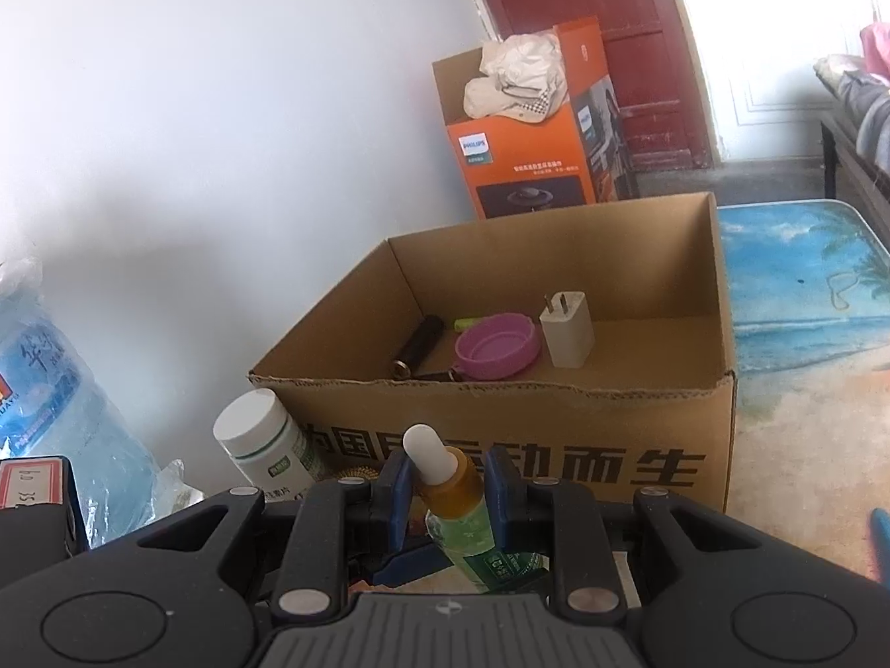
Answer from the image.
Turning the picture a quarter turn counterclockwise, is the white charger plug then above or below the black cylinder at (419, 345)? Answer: Above
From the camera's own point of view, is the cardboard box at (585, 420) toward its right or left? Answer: Right
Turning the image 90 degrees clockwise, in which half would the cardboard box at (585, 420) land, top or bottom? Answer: Bottom
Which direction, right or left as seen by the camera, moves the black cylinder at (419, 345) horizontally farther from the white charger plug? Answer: Left
